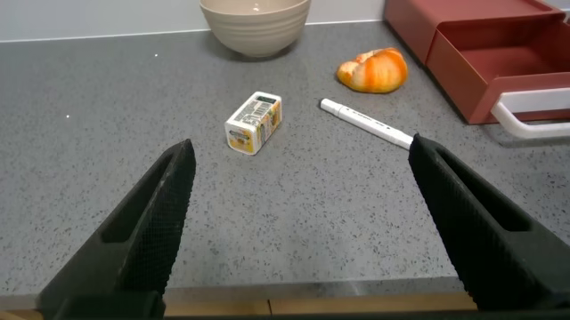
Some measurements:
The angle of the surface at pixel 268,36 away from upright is 16 degrees.
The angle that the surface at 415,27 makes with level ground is 89 degrees.
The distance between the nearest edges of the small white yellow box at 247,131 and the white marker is 0.059 meters.
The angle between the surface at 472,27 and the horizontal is 68 degrees.
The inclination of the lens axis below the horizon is 46 degrees.
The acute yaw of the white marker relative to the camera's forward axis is 47 degrees.
